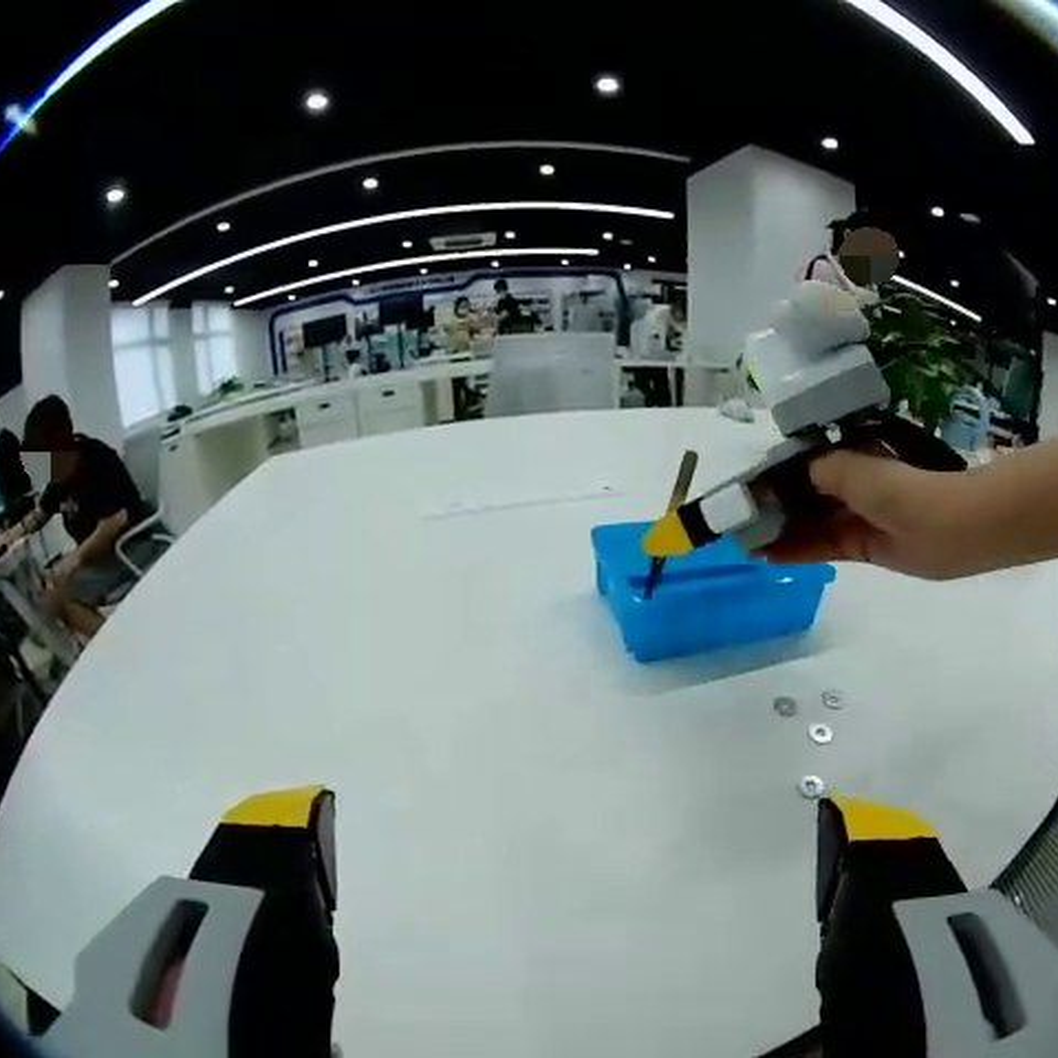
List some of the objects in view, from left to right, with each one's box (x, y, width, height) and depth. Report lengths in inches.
computer monitor: [302, 315, 46, 33]; 144.9 in
computer monitor: [379, 295, 46, 36]; 161.3 in
blue plastic bin: [591, 522, 244, 139]; 11.8 in
green potted plant: [868, 293, 122, 139]; 21.2 in

